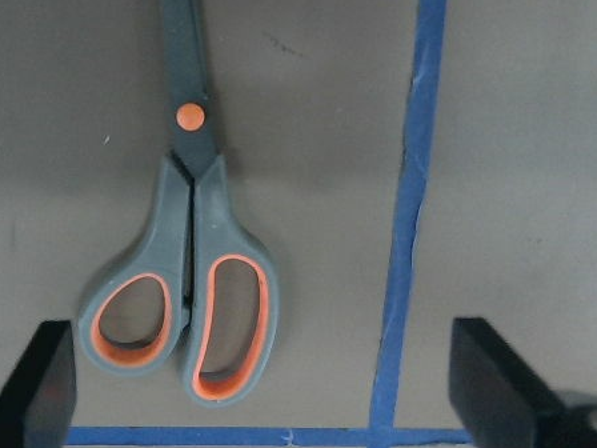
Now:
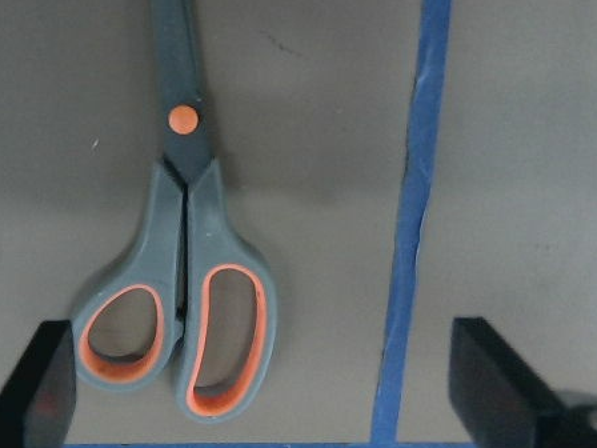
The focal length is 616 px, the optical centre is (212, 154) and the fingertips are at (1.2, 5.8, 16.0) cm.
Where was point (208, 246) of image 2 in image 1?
[213, 237]
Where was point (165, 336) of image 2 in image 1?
[173, 323]
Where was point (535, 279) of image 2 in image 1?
[527, 271]
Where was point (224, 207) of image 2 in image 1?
[229, 200]
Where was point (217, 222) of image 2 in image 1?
[222, 214]
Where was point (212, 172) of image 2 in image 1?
[217, 167]
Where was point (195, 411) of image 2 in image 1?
[200, 395]
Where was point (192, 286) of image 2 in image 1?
[198, 275]
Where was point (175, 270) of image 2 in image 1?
[182, 259]
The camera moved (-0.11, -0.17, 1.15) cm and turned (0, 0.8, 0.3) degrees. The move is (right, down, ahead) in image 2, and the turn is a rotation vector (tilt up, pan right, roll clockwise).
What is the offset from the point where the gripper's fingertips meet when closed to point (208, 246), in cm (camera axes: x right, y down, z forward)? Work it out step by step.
In image 1: (213, 237)
Lens distortion: small
With the camera's turn undone = (213, 237) rotated by (0, -0.8, -0.3) degrees = (205, 237)
Disparity in y = 237 - 246 = -9 px, too small to triangulate
Depth ~ 21.8 cm
Right of the camera = (x - centre x) * depth / focal length = (208 - 212) * 21.8 / 616 = -0.1 cm
Down from the camera = (y - centre y) * depth / focal length = (246 - 154) * 21.8 / 616 = 3.3 cm
From the fingertips = (right, down, depth) - fingertips = (-0.1, 3.3, 21.8) - (1.2, 5.8, 16.0) = (-1.3, -2.5, 5.8) cm
Would closing now pinch that exact spot? no
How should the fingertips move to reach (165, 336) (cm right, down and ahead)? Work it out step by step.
In image 1: (173, 323)
Lens distortion: small
With the camera's turn undone = (173, 323) rotated by (0, -0.8, -0.3) degrees = (165, 323)
Disparity in y = 323 - 336 = -13 px
Pixels from centre = 323 - 154 = 169 px
Depth = (focal length * move down - pixels from centre * move ahead) / disparity = (616 * (-0.17) - 169 * 1.15) / (-13) = (-104.72 - 194.35) / (-13) = -299.07 / (-13) = 23.0 cm
Right of the camera = (x - centre x) * depth / focal length = (165 - 212) * 23.0 / 616 = -1.8 cm
Down from the camera = (y - centre y) * depth / focal length = (336 - 154) * 23.0 / 616 = 6.8 cm
From the fingertips = (right, down, depth) - fingertips = (-1.8, 6.8, 23.0) - (1.2, 5.8, 16.0) = (-3.0, 1.0, 7.0) cm
Would closing now pinch that exact spot? no
